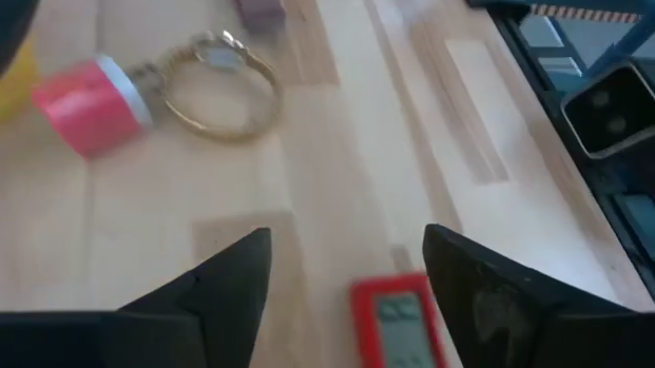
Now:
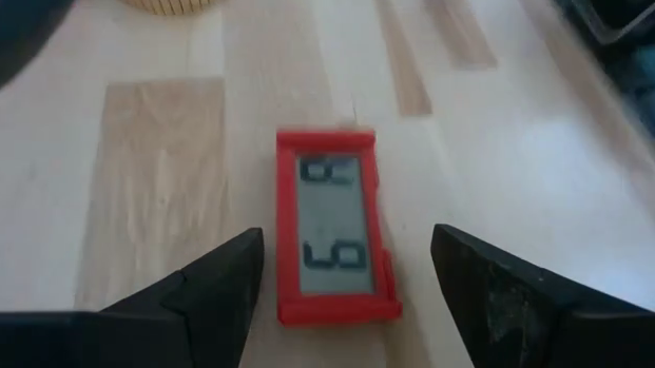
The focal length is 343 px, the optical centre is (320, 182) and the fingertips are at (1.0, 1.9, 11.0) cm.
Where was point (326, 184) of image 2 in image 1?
[398, 321]
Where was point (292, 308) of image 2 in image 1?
out of view
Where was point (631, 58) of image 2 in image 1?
[605, 171]
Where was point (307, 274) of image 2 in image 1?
out of view
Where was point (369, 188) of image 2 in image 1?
[431, 323]
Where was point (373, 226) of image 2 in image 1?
[438, 356]
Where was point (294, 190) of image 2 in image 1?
[376, 332]
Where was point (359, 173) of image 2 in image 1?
[420, 309]
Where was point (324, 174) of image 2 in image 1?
[395, 313]
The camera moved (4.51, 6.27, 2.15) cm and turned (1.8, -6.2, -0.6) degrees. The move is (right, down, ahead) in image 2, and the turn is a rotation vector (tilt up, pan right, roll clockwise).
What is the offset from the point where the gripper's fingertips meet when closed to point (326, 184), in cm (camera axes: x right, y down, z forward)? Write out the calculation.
Same point in image 1: (398, 321)
Lens distortion: small
Without the rotation = (398, 321) rotated by (-1.8, 6.2, 0.6) degrees = (438, 339)
Disparity in y = 339 - 184 = 155 px
Pixels from centre = 339 - 182 = 157 px
Depth = (focal length × move down - pixels from centre × move ahead) / disparity = (343 × 6.27 - 157 × 2.15) / 155 = (2150.61 - 337.55) / 155 = 1813.06 / 155 = 11.7 cm
Right of the camera = (x - centre x) × depth / focal length = (326 - 320) × 11.7 / 343 = 0.2 cm
Down from the camera = (y - centre y) × depth / focal length = (184 - 182) × 11.7 / 343 = 0.1 cm
From the fingertips = (right, down, depth) - fingertips = (0.2, 0.1, 11.7) - (1.0, 1.9, 11.0) = (-0.8, -1.8, 0.7) cm
Would the fingertips close on that exact spot? maybe
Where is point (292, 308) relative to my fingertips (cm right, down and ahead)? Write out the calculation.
Same point in image 1: out of view, so can't triangulate
Depth by eye ≈ 9.4 cm
Right of the camera = (x - centre x) × depth / focal length = (292 - 320) × 9.4 / 343 = -0.8 cm
Down from the camera = (y - centre y) × depth / focal length = (308 - 182) × 9.4 / 343 = 3.5 cm
From the fingertips = (right, down, depth) - fingertips = (-0.8, 3.5, 9.4) - (1.0, 1.9, 11.0) = (-1.8, 1.6, -1.6) cm
Would the fingertips close on that exact spot? yes
